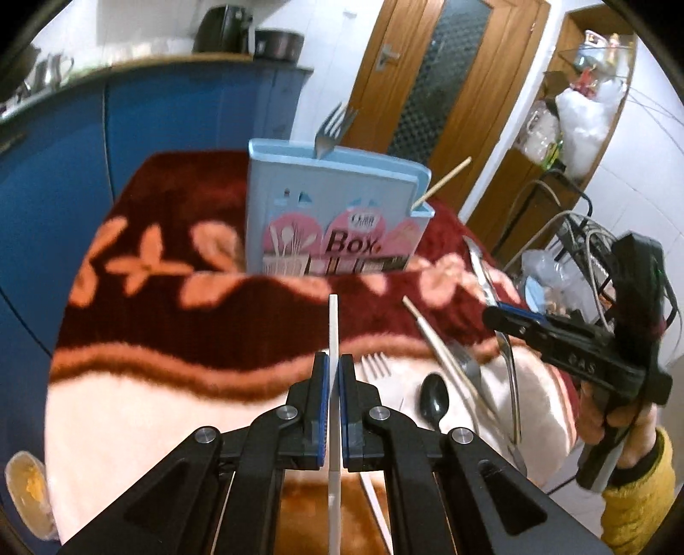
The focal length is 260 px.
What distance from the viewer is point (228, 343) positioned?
0.182 metres

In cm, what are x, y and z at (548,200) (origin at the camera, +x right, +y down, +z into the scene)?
(49.2, -21.4, 43.7)

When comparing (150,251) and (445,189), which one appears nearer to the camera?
(150,251)

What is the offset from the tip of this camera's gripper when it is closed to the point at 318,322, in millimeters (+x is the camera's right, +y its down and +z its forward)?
(-15, -10, 85)

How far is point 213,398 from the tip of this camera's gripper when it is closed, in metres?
0.092

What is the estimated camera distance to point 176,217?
0.842 ft

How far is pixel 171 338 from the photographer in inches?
6.65

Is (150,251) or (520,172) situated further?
(520,172)

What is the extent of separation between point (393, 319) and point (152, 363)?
0.675 ft

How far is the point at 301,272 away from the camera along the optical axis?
0.825 ft

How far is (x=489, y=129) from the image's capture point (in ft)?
3.569

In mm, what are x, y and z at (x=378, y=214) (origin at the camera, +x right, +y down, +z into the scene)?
(38, -70, 228)

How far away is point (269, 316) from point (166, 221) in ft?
0.573

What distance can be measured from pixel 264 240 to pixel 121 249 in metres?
0.169

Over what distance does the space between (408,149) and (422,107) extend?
0.276 m

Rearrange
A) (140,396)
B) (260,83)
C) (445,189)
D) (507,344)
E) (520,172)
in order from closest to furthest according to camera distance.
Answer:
(140,396), (507,344), (260,83), (520,172), (445,189)

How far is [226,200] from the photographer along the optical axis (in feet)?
0.990

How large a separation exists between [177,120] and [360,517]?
2.942 ft

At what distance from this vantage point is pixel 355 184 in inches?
7.84

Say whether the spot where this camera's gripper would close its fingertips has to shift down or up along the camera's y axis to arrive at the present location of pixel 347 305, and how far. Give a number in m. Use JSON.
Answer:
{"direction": "up", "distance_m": 0.023}

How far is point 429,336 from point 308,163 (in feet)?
0.586

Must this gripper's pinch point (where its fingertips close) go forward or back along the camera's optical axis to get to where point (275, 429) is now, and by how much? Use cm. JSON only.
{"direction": "back", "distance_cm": 6.4}

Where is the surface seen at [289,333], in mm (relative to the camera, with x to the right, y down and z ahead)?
(-37, 32, 202)

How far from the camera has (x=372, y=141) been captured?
135.2cm

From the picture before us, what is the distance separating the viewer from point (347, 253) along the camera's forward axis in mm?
251

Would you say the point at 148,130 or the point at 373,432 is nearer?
the point at 373,432

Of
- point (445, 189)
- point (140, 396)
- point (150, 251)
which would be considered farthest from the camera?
point (445, 189)
